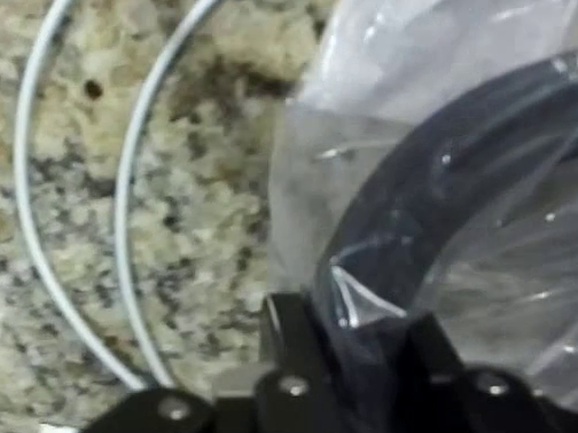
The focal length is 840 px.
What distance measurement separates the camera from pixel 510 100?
170mm

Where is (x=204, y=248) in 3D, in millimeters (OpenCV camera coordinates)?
(-22, 8, 221)

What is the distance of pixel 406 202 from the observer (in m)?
0.169

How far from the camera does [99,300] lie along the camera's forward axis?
230 millimetres

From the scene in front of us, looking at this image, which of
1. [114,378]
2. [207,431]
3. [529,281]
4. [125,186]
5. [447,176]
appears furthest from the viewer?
[114,378]

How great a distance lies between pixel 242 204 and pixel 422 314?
0.069m

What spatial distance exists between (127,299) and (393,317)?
91mm

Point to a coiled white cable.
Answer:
(24,135)

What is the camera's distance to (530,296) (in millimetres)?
197

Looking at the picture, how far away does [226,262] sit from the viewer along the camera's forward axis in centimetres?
22.2

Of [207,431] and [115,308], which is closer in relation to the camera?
[207,431]

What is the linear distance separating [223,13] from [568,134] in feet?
0.265

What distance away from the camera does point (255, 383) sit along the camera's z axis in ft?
0.427

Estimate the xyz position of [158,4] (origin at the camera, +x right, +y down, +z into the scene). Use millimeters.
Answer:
(-31, -50, 200)

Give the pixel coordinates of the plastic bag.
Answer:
(468, 5)

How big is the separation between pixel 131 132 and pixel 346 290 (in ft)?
0.254

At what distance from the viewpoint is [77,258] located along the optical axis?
22.6cm

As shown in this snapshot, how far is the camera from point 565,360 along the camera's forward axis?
20.0cm

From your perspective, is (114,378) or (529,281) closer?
(529,281)
